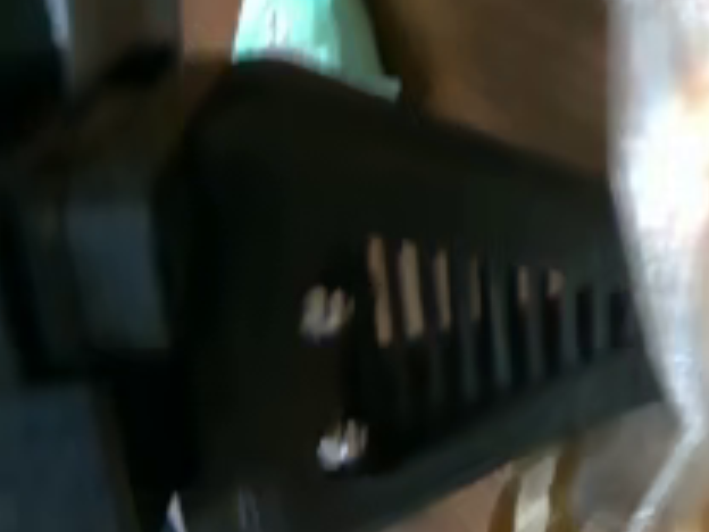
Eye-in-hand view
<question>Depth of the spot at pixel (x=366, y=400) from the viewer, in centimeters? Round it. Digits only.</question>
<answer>16</answer>
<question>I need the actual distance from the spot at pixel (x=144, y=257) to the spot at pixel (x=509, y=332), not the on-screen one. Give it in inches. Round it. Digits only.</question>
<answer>2</answer>
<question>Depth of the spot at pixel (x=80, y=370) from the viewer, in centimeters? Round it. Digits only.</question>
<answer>14</answer>
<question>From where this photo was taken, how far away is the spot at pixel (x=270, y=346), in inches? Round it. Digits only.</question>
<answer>6</answer>
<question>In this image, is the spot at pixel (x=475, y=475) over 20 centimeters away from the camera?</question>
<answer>no</answer>
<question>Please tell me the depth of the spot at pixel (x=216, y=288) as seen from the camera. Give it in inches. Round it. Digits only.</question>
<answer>6</answer>
